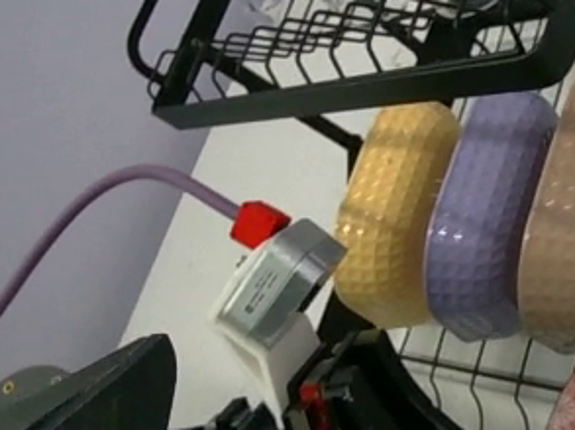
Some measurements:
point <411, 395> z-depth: 31.6 cm
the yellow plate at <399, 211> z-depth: 42.4 cm
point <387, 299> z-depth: 44.8 cm
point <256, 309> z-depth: 29.8 cm
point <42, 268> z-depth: 91.0 cm
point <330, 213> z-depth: 68.6 cm
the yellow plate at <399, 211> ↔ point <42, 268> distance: 59.2 cm
